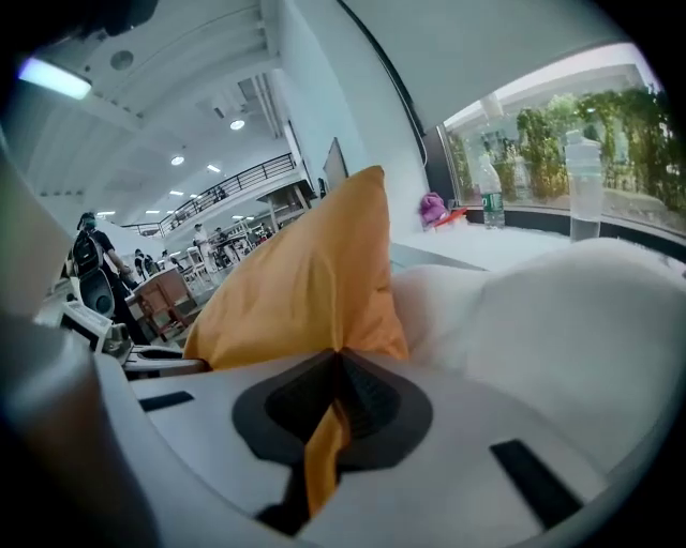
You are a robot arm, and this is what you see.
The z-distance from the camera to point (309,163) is 2.1 m.
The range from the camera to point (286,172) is 6.0 m.
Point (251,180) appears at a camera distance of 5.9 m.
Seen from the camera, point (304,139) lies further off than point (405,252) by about 1.1 m.
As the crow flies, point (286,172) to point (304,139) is 5.3 m.
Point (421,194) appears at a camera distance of 0.6 m.
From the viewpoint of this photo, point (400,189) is 0.6 m away.
